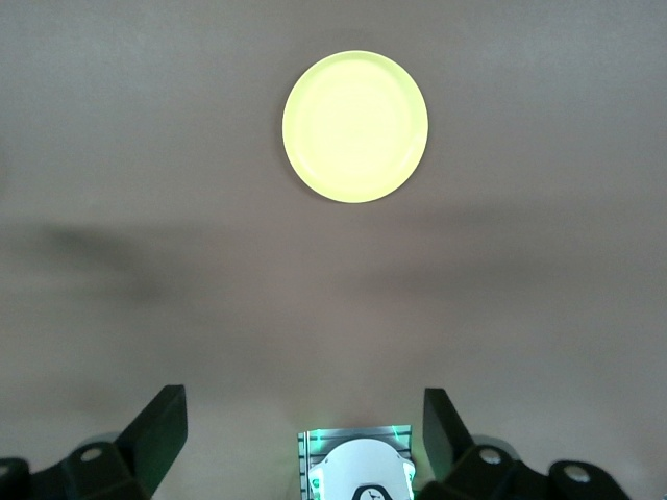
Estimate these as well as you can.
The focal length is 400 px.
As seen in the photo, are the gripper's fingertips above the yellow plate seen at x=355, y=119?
No.
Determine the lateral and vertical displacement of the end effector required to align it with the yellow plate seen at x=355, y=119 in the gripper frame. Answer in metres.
0.040 metres to the right, 0.187 metres up.
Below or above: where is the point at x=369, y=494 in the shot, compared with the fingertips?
Below.
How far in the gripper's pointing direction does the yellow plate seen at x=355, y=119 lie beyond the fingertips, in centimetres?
About 37.6 centimetres.
